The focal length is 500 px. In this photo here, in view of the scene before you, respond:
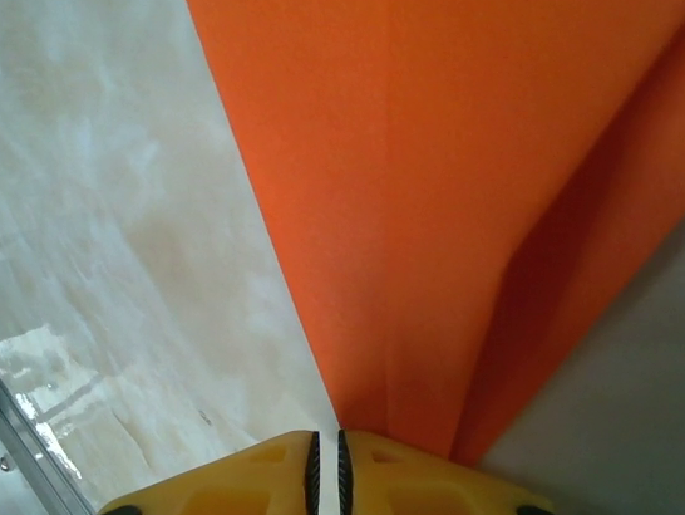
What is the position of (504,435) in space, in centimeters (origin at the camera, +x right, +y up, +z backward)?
(2.4, -2.6, -7.2)

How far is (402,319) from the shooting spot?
76 millimetres

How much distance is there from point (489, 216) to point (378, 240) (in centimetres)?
1.8

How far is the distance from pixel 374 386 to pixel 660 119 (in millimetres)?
55

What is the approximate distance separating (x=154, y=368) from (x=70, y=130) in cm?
7.1

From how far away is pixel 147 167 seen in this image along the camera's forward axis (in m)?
0.11

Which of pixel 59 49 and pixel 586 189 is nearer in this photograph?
pixel 586 189

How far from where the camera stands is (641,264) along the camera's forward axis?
0.06 m

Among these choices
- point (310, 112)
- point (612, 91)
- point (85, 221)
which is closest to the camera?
point (612, 91)

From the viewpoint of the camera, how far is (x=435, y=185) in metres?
0.07

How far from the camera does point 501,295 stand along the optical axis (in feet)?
0.21

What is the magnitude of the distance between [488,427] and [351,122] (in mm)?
49

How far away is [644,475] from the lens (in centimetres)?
6.1

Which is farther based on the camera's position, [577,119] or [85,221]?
[85,221]

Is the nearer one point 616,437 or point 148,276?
point 616,437

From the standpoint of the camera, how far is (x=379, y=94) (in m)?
0.07

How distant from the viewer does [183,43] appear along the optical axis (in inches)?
3.71

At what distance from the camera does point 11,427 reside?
0.29 meters

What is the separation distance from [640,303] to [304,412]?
67mm

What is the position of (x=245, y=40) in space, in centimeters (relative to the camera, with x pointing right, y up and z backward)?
(-1.6, 3.5, -8.0)

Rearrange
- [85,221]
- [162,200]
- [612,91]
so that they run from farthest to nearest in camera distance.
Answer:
[85,221] → [162,200] → [612,91]

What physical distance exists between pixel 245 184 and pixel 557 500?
0.240ft

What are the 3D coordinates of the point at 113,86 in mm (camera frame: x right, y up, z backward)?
(-54, 40, -114)
